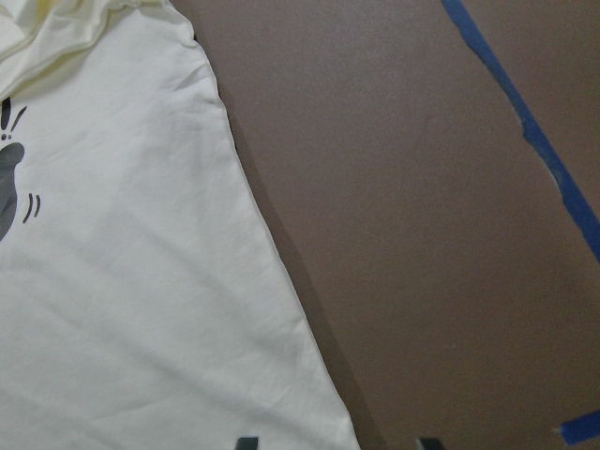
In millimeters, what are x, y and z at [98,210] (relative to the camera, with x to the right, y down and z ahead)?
(-135, -9, 289)

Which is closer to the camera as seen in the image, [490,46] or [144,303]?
[490,46]

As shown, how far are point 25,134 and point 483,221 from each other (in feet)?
1.04

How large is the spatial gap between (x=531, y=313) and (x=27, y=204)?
0.32m

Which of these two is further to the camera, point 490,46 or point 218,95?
point 218,95

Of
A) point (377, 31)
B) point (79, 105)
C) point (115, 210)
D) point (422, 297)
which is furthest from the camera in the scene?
point (79, 105)

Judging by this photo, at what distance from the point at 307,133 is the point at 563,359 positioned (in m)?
0.18

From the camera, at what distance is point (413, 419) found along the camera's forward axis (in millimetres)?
222

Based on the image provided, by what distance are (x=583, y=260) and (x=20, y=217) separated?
1.147 ft

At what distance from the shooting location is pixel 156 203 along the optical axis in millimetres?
279

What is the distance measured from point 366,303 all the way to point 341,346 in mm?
27

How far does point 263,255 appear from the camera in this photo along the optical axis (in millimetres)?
253

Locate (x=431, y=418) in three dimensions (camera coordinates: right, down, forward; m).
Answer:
(0.066, 0.099, 0.220)

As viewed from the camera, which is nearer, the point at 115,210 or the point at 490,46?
the point at 490,46

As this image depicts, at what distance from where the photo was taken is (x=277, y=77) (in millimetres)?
276

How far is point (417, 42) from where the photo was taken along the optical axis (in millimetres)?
256

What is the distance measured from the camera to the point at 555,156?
22.6 centimetres

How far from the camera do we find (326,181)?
0.26 meters

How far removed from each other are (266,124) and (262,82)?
0.03 metres

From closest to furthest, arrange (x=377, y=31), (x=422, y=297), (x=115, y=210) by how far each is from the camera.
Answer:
(x=422, y=297), (x=377, y=31), (x=115, y=210)

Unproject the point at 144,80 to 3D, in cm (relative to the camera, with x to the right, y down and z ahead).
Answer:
(-10.8, -9.9, 29.9)

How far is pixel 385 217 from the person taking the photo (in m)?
0.24

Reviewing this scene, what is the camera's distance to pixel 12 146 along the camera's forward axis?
0.32 metres
